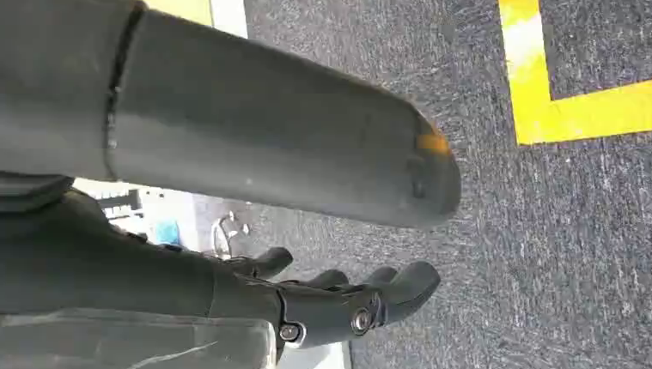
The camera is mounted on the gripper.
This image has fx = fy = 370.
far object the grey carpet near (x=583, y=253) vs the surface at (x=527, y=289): surface at (x=527, y=289)
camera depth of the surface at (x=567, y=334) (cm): 57.4
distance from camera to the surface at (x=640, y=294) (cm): 48.5
